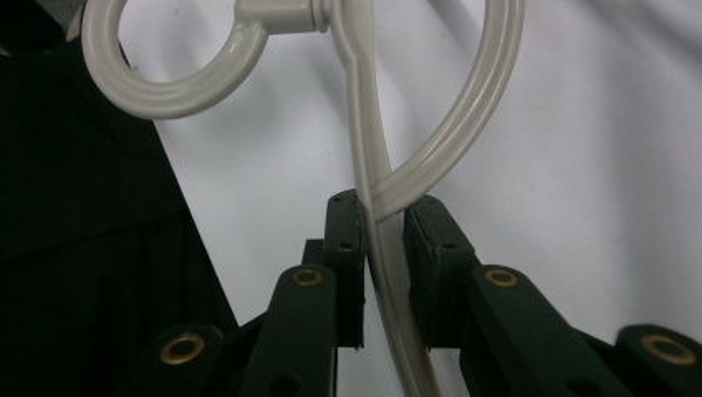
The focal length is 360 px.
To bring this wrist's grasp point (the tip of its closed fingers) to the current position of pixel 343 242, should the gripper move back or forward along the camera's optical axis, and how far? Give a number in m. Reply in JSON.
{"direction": "back", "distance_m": 0.033}

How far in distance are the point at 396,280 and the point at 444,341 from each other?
0.02 metres

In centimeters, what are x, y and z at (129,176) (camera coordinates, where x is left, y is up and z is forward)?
(11.5, 1.1, 18.7)

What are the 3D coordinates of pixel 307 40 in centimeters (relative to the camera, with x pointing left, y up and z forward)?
(1.6, 5.9, 13.5)

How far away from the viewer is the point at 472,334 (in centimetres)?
7.0

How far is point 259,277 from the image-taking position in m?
0.12

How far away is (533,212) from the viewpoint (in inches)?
4.53

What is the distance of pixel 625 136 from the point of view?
0.378 ft

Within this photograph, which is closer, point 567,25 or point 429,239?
point 429,239

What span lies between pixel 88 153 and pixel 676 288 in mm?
253

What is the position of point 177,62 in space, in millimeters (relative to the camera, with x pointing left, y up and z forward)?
(68, 54, 141)

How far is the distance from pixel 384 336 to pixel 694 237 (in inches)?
3.91

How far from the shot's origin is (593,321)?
0.11m

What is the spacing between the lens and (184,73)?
14.0 cm

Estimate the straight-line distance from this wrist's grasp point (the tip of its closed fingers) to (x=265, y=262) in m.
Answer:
0.04

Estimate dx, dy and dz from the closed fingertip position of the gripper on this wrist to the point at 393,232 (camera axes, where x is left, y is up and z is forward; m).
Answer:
(-0.002, -0.002, -0.019)

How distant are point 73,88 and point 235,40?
172mm

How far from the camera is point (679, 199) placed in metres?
0.11

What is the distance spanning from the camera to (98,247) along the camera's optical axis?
0.569 ft

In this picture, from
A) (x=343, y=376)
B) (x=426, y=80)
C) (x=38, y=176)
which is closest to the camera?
(x=343, y=376)

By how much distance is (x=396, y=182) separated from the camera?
0.303 ft

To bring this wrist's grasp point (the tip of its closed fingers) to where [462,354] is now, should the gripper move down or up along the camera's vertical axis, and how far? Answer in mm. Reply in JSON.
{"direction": "down", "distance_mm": 26}

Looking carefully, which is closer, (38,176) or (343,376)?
(343,376)

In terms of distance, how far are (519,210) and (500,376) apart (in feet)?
0.23

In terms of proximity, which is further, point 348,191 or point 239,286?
point 239,286

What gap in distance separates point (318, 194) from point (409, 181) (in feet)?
0.14

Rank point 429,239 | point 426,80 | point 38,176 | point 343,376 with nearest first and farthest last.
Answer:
1. point 429,239
2. point 343,376
3. point 426,80
4. point 38,176
